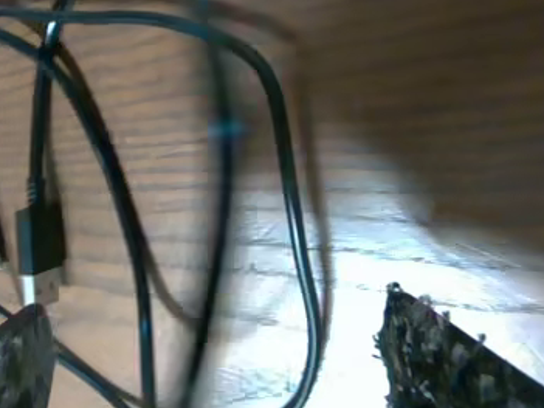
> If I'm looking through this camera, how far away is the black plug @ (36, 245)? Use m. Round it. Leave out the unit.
0.16
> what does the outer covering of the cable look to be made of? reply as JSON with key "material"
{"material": "rubber or plastic"}
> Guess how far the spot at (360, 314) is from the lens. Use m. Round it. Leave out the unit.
0.13
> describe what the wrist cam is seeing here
A close-up of a looping black cable with a USB-style connector on a wood-grain surface, with bright glare and dark, worn gripper tips at the bottom corners.
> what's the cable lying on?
a wood-grain surface
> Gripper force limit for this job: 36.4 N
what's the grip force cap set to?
36.4 N
